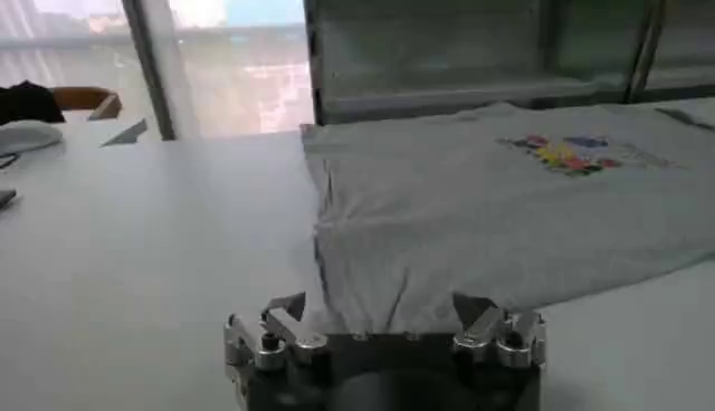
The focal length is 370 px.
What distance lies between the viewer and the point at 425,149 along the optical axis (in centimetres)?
48.9

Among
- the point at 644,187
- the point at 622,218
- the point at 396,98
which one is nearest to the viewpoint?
the point at 622,218

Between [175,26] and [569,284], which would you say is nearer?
[569,284]

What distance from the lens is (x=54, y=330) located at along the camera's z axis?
0.225 m

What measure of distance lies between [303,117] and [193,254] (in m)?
1.495

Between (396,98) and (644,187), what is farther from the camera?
(396,98)

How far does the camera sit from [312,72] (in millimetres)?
986

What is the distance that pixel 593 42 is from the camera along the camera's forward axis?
1.233 meters

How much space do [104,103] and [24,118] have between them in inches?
14.38

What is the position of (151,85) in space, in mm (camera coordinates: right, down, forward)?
(-908, -546, 1602)

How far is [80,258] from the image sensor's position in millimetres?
294

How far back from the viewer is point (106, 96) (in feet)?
4.631

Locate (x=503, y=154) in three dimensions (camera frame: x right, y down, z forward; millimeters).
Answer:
(180, -69, 458)

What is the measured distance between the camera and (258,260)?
0.925 ft

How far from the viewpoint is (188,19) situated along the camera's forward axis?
1517 mm

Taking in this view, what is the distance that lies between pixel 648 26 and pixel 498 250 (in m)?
1.184

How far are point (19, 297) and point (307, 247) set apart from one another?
0.662ft

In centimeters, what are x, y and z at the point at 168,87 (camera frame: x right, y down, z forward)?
(-84.9, -54.6, 163.1)

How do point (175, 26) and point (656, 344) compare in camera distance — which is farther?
point (175, 26)

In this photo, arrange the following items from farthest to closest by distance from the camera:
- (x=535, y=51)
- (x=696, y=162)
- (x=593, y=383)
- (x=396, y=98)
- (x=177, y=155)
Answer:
(x=535, y=51) > (x=396, y=98) > (x=177, y=155) > (x=696, y=162) > (x=593, y=383)

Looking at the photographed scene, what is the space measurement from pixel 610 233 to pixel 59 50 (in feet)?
6.728

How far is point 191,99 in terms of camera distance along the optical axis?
1656mm
